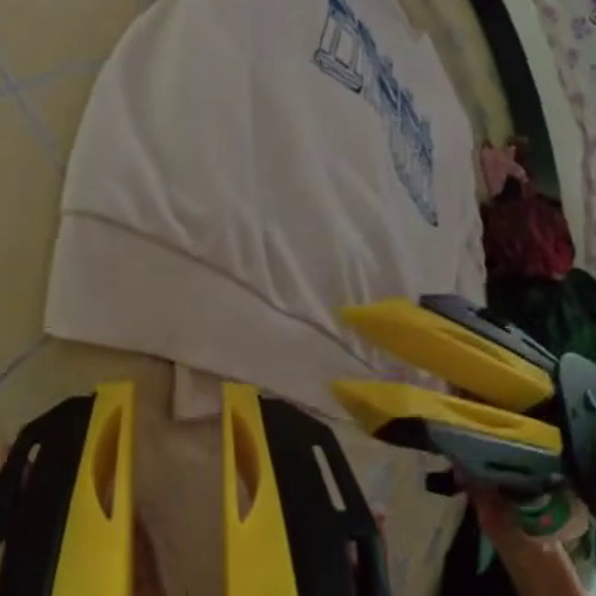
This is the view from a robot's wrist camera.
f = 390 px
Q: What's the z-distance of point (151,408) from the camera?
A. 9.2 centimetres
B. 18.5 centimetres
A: B
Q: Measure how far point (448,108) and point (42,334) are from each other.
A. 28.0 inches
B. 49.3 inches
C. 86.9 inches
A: A
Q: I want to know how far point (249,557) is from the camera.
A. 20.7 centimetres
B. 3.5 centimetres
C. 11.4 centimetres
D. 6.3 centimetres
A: D
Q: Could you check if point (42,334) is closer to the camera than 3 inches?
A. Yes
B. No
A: B
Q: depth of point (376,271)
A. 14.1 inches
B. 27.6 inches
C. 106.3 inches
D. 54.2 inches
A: A
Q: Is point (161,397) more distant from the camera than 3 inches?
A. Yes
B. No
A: A
